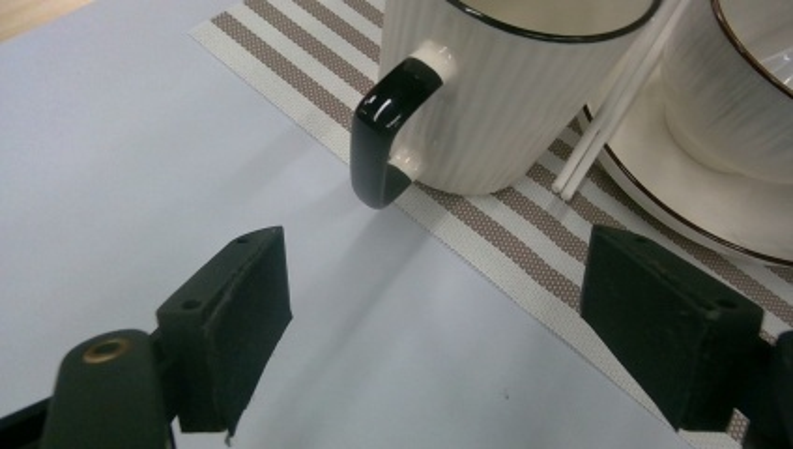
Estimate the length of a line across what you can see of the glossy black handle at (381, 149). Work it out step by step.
Real span ≈ 5.1 cm
Edges: (365, 202), (411, 58)
Apparent span = √((411 - 365)² + (202 - 58)²) = 151 px
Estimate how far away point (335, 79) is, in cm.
21.7
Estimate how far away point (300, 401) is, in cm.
15.1
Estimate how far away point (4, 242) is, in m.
0.161
